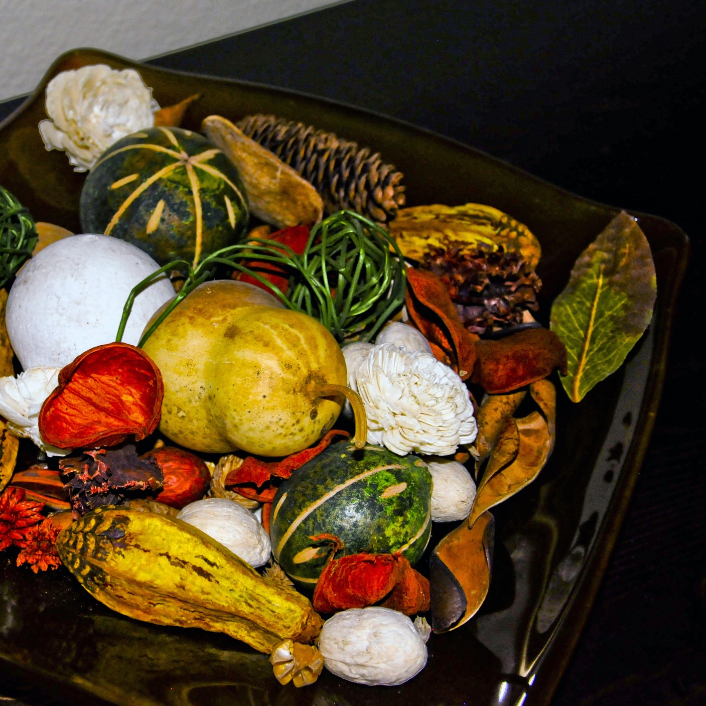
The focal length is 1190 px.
### i need the depth for the green speckled melon located at 165,194
In centimetres, please.
Roughly 54.1 centimeters.

### Estimate, in the real 3D scene, the distance from the green speckled melon located at 165,194 to the yellow pear-shaped gourd located at 246,373. In centimetres, please.
Roughly 11.6 centimeters.

### For this image, determine the depth of the brown pine cone located at 332,167. In centimetres, please.
Roughly 58.4 centimeters.

### What's the range from the camera to point 702,436? In centimetres, please.
Roughly 54.0 centimeters.

### Where along the depth axis is the yellow pear-shaped gourd located at 246,373, counting from the camera? In centimetres, please.
Roughly 46.5 centimeters.

### Say how far point 622,573 is from the brown pine cone located at 332,167. In centimetres, please.
Roughly 23.2 centimeters.

### Point 290,530 — depth? In centimetres, please.
Roughly 46.9 centimeters.

